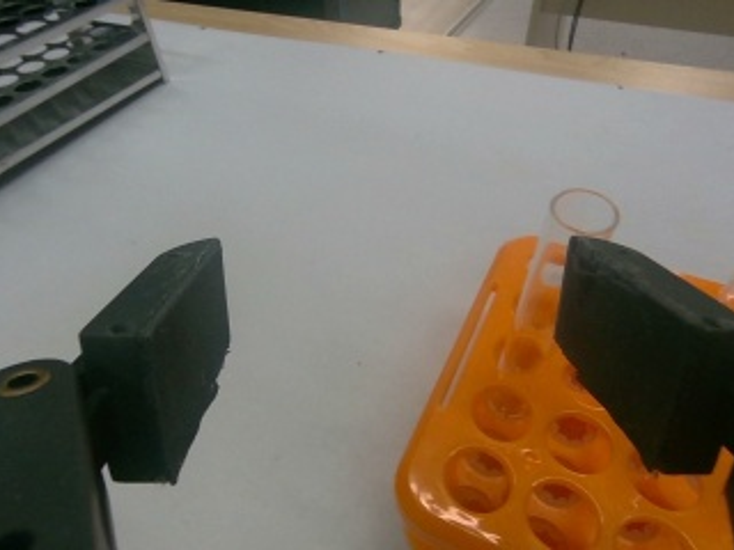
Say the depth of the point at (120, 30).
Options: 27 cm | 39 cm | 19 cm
39 cm
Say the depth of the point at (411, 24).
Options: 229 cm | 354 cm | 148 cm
229 cm
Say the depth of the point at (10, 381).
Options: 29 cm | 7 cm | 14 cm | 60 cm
7 cm
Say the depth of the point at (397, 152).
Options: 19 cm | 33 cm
33 cm
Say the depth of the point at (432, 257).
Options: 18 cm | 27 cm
27 cm
